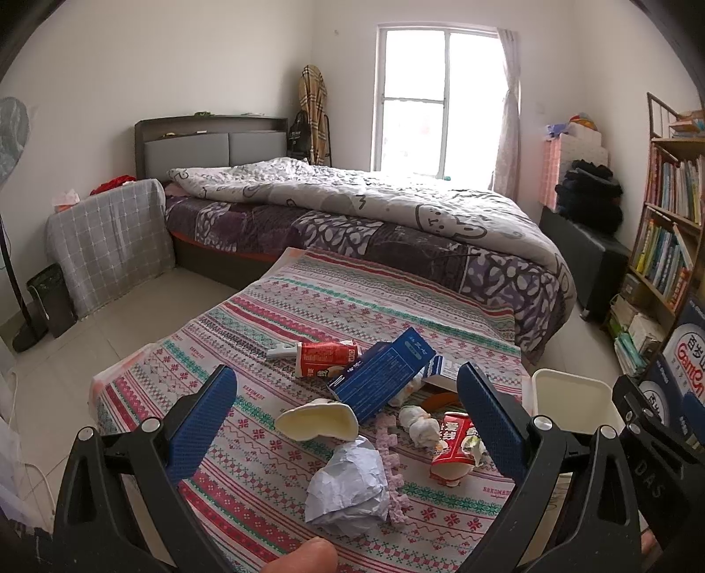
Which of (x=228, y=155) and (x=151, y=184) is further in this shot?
(x=228, y=155)

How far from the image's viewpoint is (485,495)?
0.220m

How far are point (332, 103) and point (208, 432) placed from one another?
10.511 feet

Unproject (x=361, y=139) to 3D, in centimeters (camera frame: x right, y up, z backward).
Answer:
(15.6, 162.3, -256.6)

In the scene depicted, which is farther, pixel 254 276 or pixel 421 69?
pixel 421 69

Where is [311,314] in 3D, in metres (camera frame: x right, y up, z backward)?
(-0.071, -0.043, -0.530)

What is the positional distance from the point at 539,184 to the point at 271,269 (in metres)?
2.488

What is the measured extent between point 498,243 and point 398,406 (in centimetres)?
53.0

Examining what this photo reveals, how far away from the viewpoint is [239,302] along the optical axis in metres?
0.555

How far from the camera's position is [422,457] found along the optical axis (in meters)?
0.279

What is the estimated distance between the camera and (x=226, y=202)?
110.2 cm

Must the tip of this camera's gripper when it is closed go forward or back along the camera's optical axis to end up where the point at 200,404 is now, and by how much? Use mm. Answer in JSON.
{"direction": "back", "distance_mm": 54}

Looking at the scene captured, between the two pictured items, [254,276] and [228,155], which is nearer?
[254,276]

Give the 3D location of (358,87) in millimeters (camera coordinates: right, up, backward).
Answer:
(119, 2172, -2279)

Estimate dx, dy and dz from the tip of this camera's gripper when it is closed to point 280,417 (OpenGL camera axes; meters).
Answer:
(-0.069, -0.096, -0.126)

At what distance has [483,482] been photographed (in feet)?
0.773

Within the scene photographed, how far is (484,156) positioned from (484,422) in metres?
2.775

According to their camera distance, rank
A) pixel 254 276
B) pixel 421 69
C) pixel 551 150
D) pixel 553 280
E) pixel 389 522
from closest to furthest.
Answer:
pixel 389 522 < pixel 553 280 < pixel 254 276 < pixel 551 150 < pixel 421 69

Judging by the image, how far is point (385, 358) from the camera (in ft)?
1.151

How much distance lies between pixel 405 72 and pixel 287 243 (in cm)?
255.7

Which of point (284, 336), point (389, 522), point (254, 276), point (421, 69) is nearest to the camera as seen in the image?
point (389, 522)

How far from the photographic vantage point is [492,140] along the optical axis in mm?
2021

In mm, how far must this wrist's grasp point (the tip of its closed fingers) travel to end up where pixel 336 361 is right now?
252

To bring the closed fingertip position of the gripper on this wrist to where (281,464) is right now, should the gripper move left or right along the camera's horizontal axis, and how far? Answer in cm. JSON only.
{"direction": "left", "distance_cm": 7.6}

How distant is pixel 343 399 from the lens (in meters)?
0.315

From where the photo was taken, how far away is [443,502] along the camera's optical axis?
22.2 centimetres

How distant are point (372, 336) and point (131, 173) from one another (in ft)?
5.900
